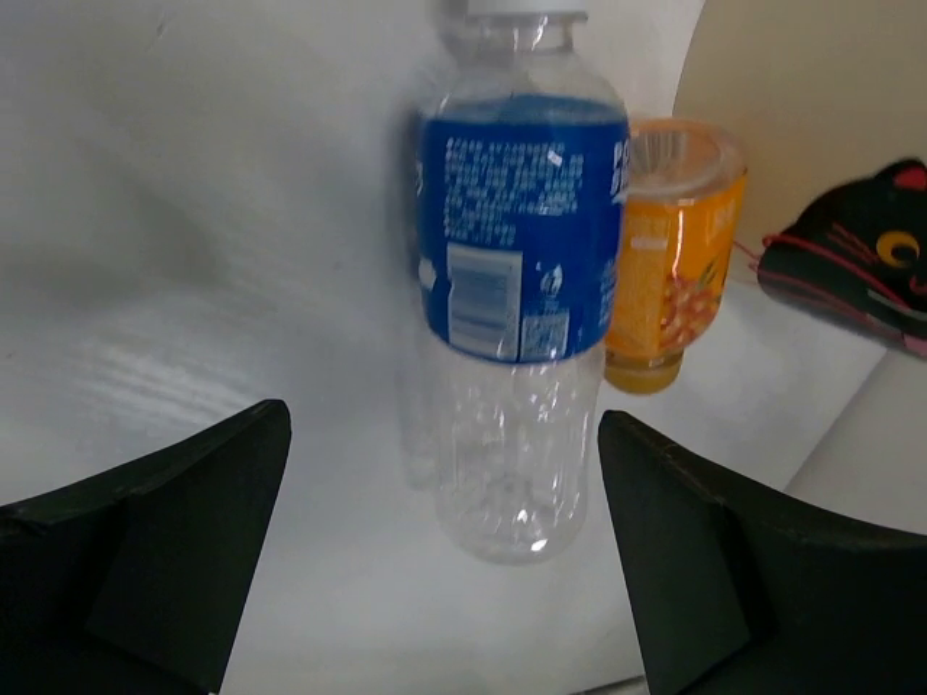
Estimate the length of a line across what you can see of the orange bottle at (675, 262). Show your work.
Physical size ~ 11.9 cm
Opposite edges: (659, 390), (693, 122)
Apparent size = sqrt((693 - 659)**2 + (390 - 122)**2) = 270 px
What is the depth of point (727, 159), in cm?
20.3
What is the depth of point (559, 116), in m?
0.14
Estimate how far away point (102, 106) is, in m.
0.13
